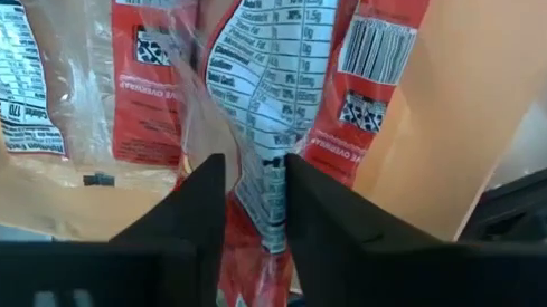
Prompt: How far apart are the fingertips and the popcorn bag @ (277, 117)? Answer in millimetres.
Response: 22 mm

